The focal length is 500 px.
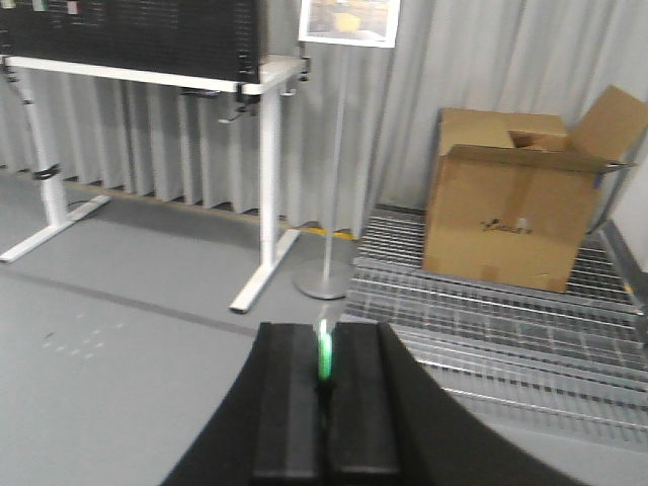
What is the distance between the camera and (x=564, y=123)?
6.736 feet

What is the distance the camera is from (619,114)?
163.6cm

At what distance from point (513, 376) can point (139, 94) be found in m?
1.983

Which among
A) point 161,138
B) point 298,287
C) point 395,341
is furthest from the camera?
point 161,138

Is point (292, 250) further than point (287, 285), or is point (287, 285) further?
point (292, 250)

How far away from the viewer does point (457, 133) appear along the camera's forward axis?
70.95 inches

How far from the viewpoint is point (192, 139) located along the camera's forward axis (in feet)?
7.840

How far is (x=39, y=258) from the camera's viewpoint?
82.65 inches

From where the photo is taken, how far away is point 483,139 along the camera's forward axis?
1.735m

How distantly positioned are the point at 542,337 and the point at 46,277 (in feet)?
6.035

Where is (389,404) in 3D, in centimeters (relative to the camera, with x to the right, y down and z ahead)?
(1.2, 3.3, 9.3)

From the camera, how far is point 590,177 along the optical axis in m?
1.532

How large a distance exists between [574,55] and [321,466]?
2213 millimetres

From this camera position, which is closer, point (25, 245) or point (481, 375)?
point (481, 375)

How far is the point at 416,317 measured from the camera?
168.6 cm

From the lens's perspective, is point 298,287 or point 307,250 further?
point 307,250

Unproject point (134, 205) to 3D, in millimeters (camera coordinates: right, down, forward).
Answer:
(-962, -116, 2562)

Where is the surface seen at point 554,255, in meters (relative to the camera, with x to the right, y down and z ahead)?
(0.768, 0.093, 1.668)

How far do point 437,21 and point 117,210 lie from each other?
1729mm

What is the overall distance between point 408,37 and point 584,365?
136.8cm

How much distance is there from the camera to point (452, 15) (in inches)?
77.76

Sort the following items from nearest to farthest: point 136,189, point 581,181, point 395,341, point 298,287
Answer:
point 395,341 < point 581,181 < point 298,287 < point 136,189

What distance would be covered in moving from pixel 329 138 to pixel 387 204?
43.6 cm
